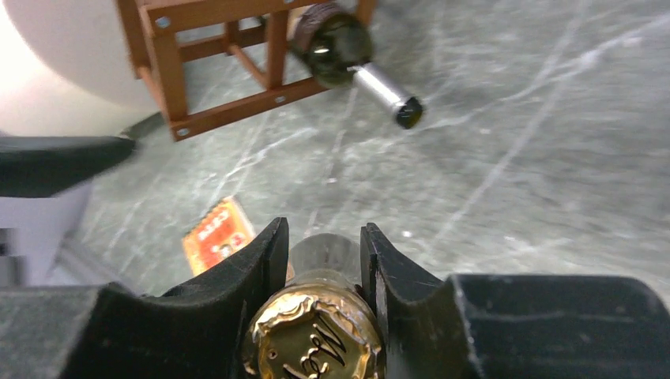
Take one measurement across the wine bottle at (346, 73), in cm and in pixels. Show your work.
Actual size ≈ 5.8 cm
Opposite edges: (330, 88), (373, 49)
Apparent size = √((373 - 330)² + (88 - 49)²) = 58 px
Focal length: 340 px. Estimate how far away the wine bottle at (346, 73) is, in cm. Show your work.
Distance from the camera = focal length × actual size / apparent size = 340 × 5.8 / 58 = 34.0 cm
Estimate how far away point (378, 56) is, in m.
0.419
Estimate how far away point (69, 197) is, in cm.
65.0
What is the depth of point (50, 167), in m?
0.127
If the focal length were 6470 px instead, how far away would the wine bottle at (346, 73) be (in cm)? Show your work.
Distance from the camera = focal length × actual size / apparent size = 6470 × 5.8 / 58 = 647.0 cm
